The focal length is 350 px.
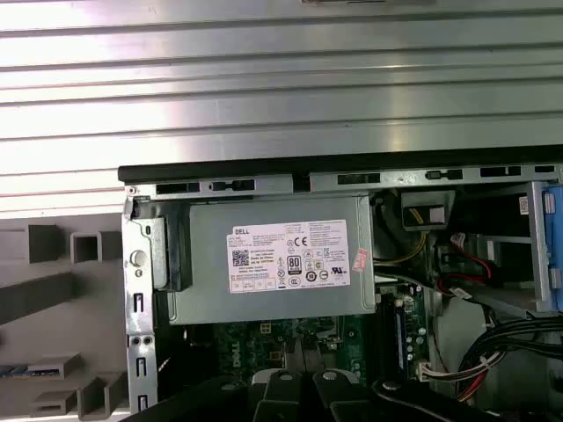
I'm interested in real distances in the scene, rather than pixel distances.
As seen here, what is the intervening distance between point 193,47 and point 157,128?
10.0cm

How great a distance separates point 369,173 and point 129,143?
0.928 feet

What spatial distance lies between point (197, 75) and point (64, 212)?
0.211 meters

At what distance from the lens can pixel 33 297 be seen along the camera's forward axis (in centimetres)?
31.1

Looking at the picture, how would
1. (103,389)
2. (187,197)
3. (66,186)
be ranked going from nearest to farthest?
1. (187,197)
2. (103,389)
3. (66,186)

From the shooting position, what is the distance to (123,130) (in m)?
0.383

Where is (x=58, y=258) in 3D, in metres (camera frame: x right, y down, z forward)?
(-0.240, 0.046, 0.370)

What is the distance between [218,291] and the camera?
0.222 m

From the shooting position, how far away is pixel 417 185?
0.717 feet

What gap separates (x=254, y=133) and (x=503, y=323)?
1.006ft

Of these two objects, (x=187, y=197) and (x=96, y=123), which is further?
(x=96, y=123)

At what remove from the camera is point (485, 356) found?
0.311 meters

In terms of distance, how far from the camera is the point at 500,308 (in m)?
0.261

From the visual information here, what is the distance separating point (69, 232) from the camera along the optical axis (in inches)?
14.70

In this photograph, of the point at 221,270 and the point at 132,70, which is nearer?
the point at 221,270

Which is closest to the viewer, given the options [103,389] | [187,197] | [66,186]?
[187,197]

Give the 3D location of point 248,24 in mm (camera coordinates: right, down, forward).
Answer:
(-38, -216, 390)

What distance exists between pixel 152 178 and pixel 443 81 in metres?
0.345

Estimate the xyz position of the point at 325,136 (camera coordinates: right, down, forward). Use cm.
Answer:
(4.9, -8.8, 38.8)

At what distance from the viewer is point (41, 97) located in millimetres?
382

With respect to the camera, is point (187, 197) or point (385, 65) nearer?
point (187, 197)

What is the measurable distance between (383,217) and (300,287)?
0.188 metres

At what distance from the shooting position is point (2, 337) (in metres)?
0.366
